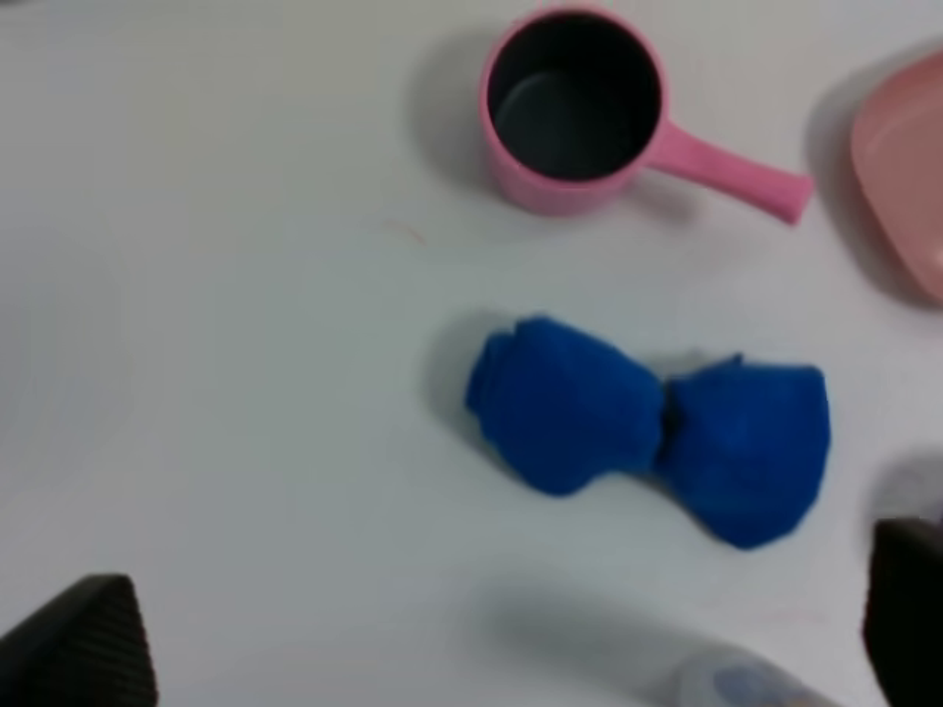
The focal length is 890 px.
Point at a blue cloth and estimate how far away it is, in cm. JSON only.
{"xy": [647, 426], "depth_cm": 40.1}
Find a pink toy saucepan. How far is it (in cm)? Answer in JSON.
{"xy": [573, 111], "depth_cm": 45.1}
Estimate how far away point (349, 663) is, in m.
0.439
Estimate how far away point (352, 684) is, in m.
0.437
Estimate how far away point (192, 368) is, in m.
0.457
